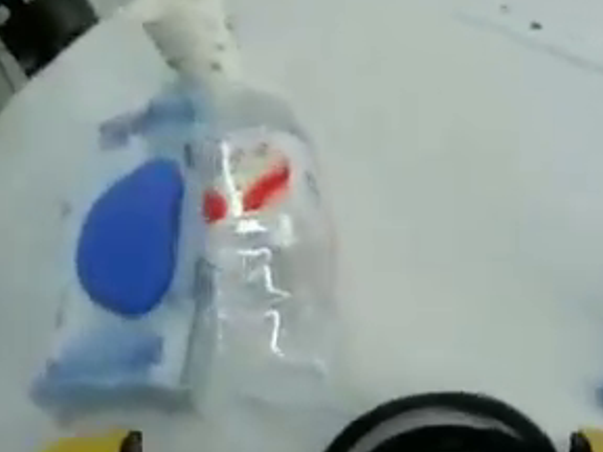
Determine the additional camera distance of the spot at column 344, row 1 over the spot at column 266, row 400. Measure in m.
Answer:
0.179
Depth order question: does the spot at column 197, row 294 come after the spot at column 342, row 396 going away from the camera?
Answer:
yes
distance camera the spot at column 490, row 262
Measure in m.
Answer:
0.199
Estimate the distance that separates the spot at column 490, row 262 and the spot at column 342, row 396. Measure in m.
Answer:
0.094
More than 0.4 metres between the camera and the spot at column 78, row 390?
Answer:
no
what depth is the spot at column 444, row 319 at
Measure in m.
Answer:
0.190
